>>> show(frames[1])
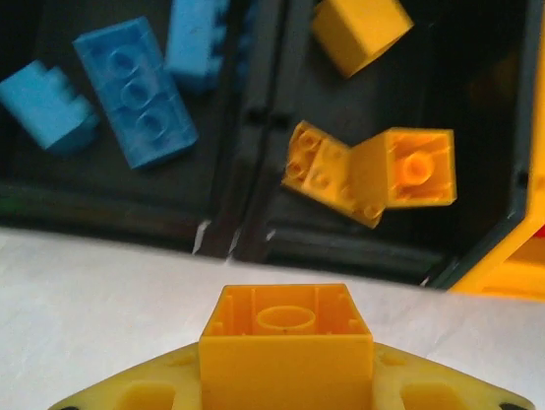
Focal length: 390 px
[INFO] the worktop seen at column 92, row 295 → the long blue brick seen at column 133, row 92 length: 10.4 cm.
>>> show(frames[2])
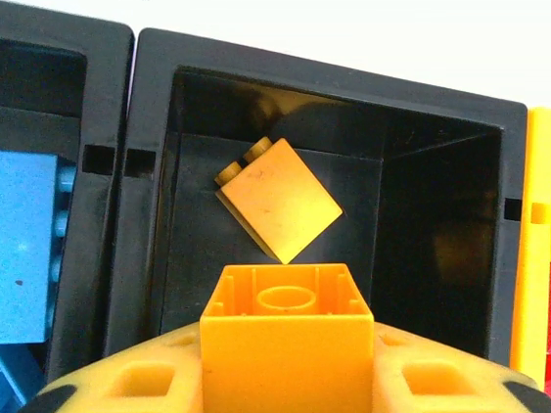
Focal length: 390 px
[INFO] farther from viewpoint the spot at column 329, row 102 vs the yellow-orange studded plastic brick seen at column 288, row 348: The spot at column 329, row 102.
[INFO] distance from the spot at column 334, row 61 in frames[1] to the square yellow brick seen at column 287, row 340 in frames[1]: 20.1 cm.
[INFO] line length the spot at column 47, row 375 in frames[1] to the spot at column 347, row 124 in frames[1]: 21.0 cm.
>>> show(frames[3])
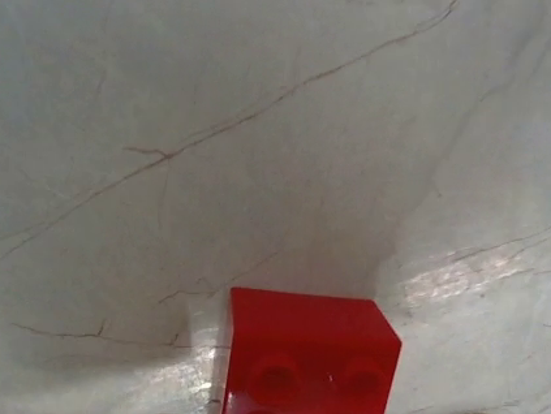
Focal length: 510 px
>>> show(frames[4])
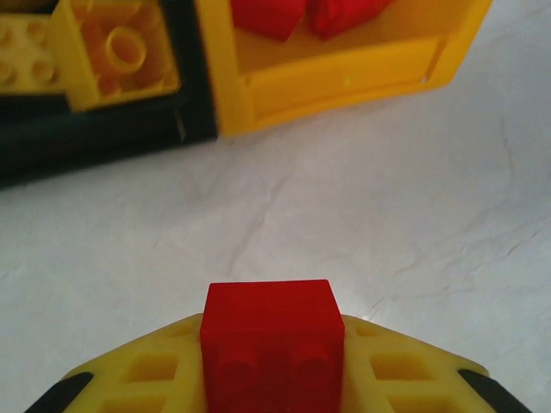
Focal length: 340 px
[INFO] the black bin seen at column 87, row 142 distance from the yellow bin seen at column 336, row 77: 10.8 cm.
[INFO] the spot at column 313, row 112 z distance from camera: 15.9 cm.
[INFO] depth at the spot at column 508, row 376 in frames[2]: 6.4 cm.
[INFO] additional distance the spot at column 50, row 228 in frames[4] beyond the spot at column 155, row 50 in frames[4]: 4.6 cm.
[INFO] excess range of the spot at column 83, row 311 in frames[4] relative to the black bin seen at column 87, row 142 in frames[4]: 4.0 cm.
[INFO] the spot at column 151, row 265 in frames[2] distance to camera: 9.6 cm.
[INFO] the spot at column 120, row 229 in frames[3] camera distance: 10.1 cm.
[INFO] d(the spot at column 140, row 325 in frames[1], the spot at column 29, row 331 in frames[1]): 5.2 cm.
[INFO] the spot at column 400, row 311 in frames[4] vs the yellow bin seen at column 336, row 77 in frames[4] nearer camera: The yellow bin seen at column 336, row 77 in frames[4].
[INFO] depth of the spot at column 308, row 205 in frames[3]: 10.4 cm.
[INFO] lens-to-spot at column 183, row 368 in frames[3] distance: 11.0 cm.
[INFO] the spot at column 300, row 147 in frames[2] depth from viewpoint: 17.9 cm.
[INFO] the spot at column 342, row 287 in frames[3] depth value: 10.9 cm.
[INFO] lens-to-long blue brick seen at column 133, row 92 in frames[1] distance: 18.8 cm.
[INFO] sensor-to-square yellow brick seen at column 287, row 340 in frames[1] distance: 6.9 cm.
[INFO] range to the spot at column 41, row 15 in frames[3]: 9.1 cm.
